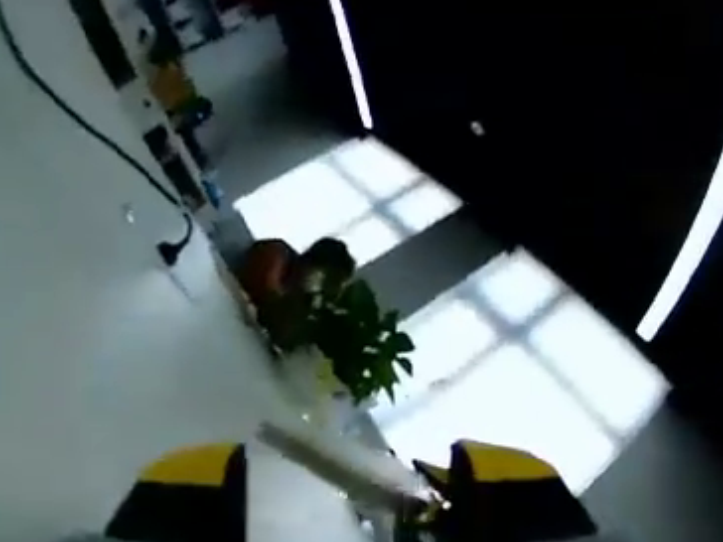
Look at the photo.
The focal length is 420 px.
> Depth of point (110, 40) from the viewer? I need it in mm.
2286 millimetres
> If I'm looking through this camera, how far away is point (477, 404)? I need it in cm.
260.0 centimetres
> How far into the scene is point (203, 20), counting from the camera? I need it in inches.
155.1 inches
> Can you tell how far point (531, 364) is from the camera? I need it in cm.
269.2 centimetres
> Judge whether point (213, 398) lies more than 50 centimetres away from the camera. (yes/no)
no
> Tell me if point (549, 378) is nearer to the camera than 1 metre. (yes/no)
no
